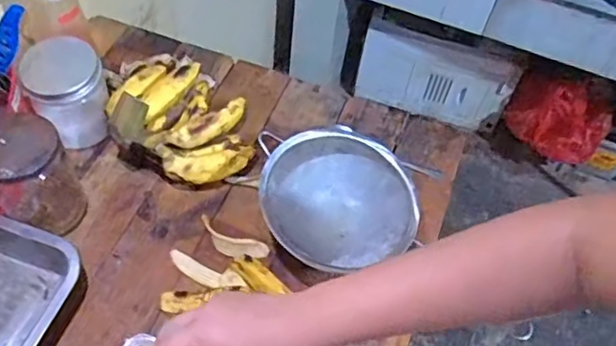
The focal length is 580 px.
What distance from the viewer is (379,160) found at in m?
0.670

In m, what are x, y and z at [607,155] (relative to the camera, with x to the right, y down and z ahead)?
(0.854, -0.049, 1.653)

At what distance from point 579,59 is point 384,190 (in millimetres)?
956

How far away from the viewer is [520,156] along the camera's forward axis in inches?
70.13

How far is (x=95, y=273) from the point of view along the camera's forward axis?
0.641 meters

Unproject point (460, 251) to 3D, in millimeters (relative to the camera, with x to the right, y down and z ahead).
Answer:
(110, 56, 417)

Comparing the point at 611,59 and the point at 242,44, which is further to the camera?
the point at 242,44

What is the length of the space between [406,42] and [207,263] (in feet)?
3.820

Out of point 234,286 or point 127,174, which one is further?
point 127,174

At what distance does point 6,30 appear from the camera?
585mm

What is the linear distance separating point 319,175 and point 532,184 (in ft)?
4.047

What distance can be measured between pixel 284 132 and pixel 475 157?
112.6cm

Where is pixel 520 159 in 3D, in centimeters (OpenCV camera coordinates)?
(65.5, -4.3, 178.6)

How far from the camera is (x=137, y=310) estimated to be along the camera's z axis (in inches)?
24.18

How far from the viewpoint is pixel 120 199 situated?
69.0 cm

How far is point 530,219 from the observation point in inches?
15.86

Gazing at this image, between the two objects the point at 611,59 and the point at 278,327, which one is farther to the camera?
the point at 611,59

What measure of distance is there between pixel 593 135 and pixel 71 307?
56.77 inches

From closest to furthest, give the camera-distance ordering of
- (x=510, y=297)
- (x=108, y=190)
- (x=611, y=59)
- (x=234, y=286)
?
(x=510, y=297) < (x=234, y=286) < (x=108, y=190) < (x=611, y=59)

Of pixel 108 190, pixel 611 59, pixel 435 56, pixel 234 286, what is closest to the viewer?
pixel 234 286

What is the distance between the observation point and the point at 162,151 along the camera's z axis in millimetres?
648

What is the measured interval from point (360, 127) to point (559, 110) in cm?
100.0

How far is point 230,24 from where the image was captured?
64.64 inches
